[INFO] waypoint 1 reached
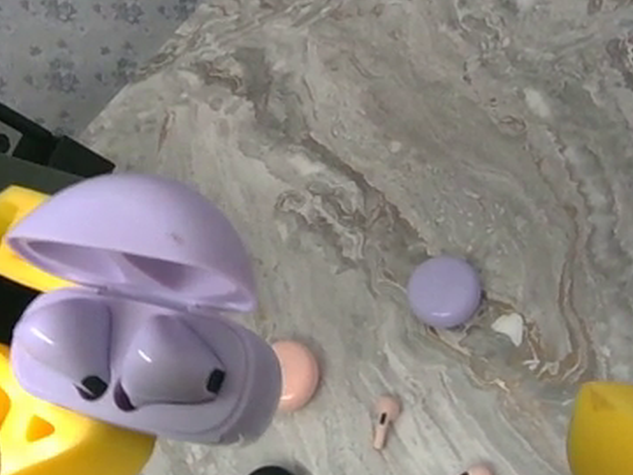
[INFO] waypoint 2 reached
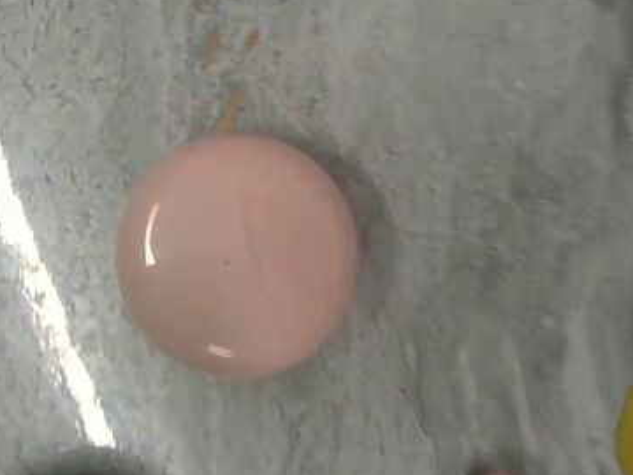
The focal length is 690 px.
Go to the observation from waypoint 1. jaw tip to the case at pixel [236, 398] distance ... 2 cm
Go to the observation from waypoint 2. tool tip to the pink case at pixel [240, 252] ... 4 cm
